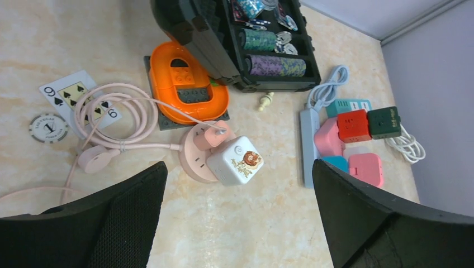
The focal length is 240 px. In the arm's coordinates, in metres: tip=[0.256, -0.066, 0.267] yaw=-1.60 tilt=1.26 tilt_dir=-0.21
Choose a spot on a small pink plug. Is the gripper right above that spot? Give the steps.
Small pink plug: pixel (211, 134)
Going straight down, the gripper lands at: (155, 196)
Gap right in the picture ≈ 0.054 m
Gap up in the picture ≈ 0.084 m
Picture right, in the arm's axes = (cos(yaw), sin(yaw)) = (cos(-1.60), sin(-1.60)) = (-0.029, -1.000)
Picture up, in the arm's axes = (-sin(yaw), cos(yaw)) = (1.000, -0.029)
Move = gap right * picture right + gap up * picture up = 0.054 * (-0.029, -1.000) + 0.084 * (1.000, -0.029) = (0.082, -0.056) m
Goal = tip + move = (0.256, -0.066) + (0.082, -0.056) = (0.338, -0.122) m
Distance to move = sqrt(0.082^2 + (-0.056)^2) = 0.099 m
Lined up (within 0.02 m)? 0.099 >= 0.02, so no
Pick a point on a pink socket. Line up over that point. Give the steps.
Pink socket: pixel (190, 159)
Going straight down, the gripper lands at: (155, 196)
Gap right in the picture ≈ 0.039 m
Gap up in the picture ≈ 0.055 m
Picture right, in the arm's axes = (cos(yaw), sin(yaw)) = (cos(-1.60), sin(-1.60)) = (-0.029, -1.000)
Picture up, in the arm's axes = (-sin(yaw), cos(yaw)) = (1.000, -0.029)
Move = gap right * picture right + gap up * picture up = 0.039 * (-0.029, -1.000) + 0.055 * (1.000, -0.029) = (0.054, -0.041) m
Goal = tip + move = (0.256, -0.066) + (0.054, -0.041) = (0.310, -0.107) m
Distance to move = sqrt(0.054^2 + (-0.041)^2) = 0.068 m
Lined up before the move (within 0.02 m)? 0.068 >= 0.02, so no
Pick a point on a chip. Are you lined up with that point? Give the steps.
Chip: pixel (49, 127)
Going straight down, the gripper lands at: (155, 196)
Gap right in the picture ≈ -0.144 m
Gap up in the picture ≈ 0.079 m
Picture right, in the arm's axes = (cos(yaw), sin(yaw)) = (cos(-1.60), sin(-1.60)) = (-0.029, -1.000)
Picture up, in the arm's axes = (-sin(yaw), cos(yaw)) = (1.000, -0.029)
Move = gap right * picture right + gap up * picture up = -0.144 * (-0.029, -1.000) + 0.079 * (1.000, -0.029) = (0.083, 0.142) m
Goal = tip + move = (0.256, -0.066) + (0.083, 0.142) = (0.339, 0.076) m
Distance to move = sqrt(0.083^2 + 0.142^2) = 0.164 m
Lined up (within 0.02 m)? 0.164 >= 0.02, so no
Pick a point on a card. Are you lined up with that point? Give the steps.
Card: pixel (66, 89)
Going straight down, the gripper lands at: (155, 196)
Gap right in the picture ≈ -0.138 m
Gap up in the picture ≈ 0.136 m
Picture right, in the arm's axes = (cos(yaw), sin(yaw)) = (cos(-1.60), sin(-1.60)) = (-0.029, -1.000)
Picture up, in the arm's axes = (-sin(yaw), cos(yaw)) = (1.000, -0.029)
Move = gap right * picture right + gap up * picture up = -0.138 * (-0.029, -1.000) + 0.136 * (1.000, -0.029) = (0.140, 0.134) m
Goal = tip + move = (0.256, -0.066) + (0.140, 0.134) = (0.396, 0.068) m
Distance to move = sqrt(0.140^2 + 0.134^2) = 0.194 m
Lined up (within 0.02 m)? 0.194 >= 0.02, so no
